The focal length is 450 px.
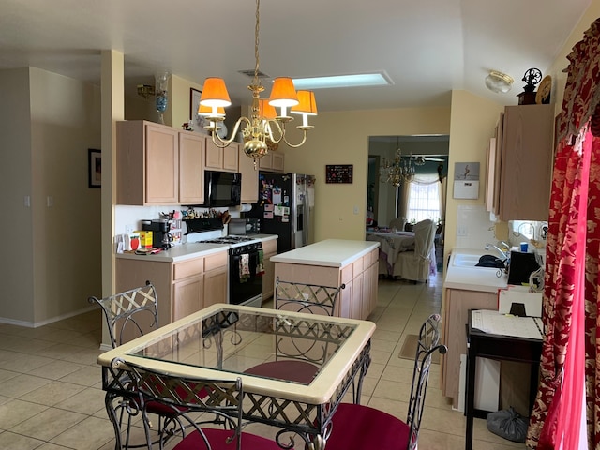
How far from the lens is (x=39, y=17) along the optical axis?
301 cm

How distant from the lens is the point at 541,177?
8.70ft

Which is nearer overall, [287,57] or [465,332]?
[465,332]

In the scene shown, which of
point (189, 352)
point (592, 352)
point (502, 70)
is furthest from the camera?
point (502, 70)

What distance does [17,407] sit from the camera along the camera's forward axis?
288cm

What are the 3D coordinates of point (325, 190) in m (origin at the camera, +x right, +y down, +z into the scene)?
(0.36, -0.48, 6.28)

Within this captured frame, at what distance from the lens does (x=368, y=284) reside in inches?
192

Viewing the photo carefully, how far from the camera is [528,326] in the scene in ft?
7.98

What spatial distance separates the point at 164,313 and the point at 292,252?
4.08 ft

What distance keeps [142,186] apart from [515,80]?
10.3 feet

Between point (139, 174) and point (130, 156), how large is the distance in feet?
0.58

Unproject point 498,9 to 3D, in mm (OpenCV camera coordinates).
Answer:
(1054, -1144, 2377)

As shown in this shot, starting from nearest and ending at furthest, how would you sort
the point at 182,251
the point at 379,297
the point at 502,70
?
the point at 502,70
the point at 182,251
the point at 379,297

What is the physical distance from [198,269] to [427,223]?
403cm

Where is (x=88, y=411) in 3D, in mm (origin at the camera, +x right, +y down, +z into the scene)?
(-1346, 1185, 2848)

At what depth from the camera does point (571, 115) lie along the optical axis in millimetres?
1696

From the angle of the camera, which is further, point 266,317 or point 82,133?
point 82,133

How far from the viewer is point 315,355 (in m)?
2.04

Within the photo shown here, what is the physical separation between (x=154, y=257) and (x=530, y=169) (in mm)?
2906

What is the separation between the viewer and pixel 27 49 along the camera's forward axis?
3.72 m

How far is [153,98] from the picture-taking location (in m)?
5.10

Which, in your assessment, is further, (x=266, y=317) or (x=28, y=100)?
(x=28, y=100)

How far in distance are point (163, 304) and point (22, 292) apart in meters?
1.75
